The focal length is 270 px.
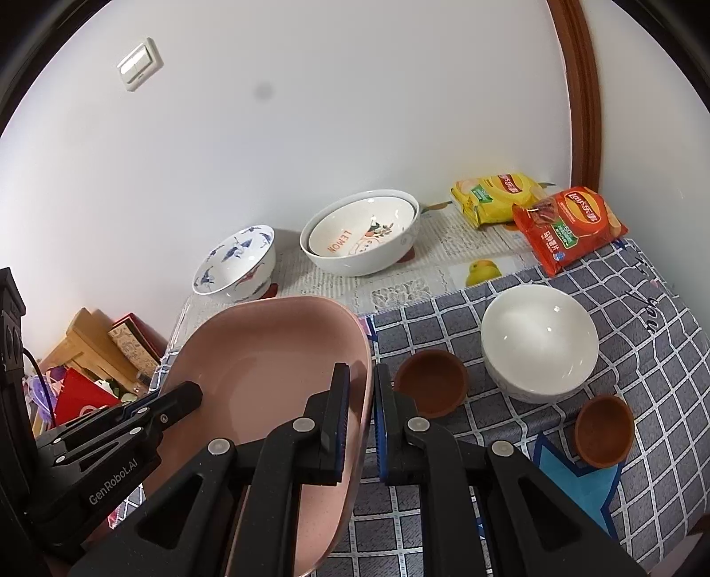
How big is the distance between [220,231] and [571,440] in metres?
0.664

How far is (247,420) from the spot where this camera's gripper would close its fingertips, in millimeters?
83

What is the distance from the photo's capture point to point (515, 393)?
0.649 ft

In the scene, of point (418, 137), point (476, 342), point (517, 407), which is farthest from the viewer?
point (418, 137)

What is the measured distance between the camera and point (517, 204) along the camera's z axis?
381 mm

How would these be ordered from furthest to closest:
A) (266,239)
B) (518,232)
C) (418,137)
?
1. (266,239)
2. (418,137)
3. (518,232)

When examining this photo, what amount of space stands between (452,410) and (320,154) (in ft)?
1.469

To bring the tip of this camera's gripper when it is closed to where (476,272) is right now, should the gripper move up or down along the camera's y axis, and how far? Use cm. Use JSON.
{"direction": "up", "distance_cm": 7.7}

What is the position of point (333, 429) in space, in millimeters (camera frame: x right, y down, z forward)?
(-8, 38, 75)

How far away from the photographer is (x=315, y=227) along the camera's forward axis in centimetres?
46.6

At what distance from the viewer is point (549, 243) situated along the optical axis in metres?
0.295

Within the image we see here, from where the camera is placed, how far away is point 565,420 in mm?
190

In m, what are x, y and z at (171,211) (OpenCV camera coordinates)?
(-0.408, -0.195, 0.463)

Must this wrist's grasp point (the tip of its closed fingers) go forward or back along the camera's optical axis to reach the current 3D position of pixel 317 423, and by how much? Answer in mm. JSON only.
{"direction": "back", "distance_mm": 50}

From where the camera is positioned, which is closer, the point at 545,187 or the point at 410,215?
the point at 410,215

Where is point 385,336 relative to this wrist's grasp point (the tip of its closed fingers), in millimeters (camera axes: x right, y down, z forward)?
(30, 5, 204)

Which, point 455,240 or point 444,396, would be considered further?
point 455,240

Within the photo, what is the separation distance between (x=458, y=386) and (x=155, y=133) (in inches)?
25.60

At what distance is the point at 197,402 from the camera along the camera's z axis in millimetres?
146

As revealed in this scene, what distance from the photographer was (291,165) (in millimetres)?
444

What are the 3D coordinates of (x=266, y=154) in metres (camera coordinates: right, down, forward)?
(-0.172, -0.269, 0.422)

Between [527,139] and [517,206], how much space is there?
232 millimetres

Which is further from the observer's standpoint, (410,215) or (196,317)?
(196,317)

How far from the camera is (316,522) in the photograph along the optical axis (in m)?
0.095

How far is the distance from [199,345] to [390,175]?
44.1cm

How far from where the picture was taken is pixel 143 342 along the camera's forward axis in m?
0.649

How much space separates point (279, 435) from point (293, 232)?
20.20 inches
